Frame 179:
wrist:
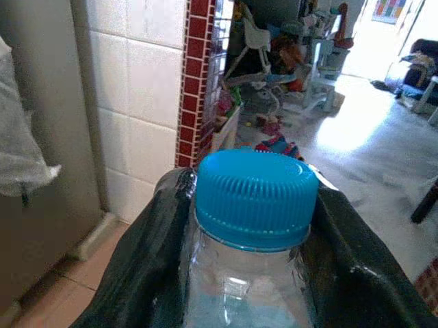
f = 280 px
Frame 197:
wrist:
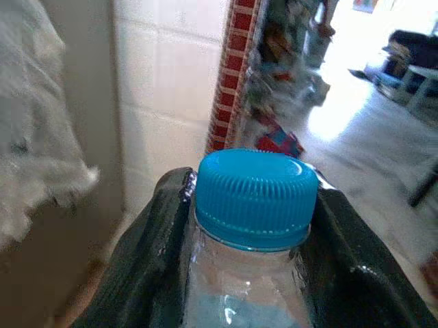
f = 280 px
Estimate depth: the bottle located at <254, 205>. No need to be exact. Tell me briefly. Roughly 6 cm from the viewpoint.
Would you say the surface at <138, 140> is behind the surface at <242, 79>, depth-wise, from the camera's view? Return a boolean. True
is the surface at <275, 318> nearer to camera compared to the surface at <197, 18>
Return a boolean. True
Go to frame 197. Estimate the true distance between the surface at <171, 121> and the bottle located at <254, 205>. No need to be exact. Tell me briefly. 77 cm or so.
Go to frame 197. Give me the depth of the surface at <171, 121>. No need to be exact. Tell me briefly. Around 80 cm.
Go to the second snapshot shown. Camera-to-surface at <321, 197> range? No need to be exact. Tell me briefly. Roughly 7 cm from the viewpoint.
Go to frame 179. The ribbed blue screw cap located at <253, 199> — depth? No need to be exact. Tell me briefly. Estimated at 6 cm.
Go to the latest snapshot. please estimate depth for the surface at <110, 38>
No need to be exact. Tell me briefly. Close to 70 cm.
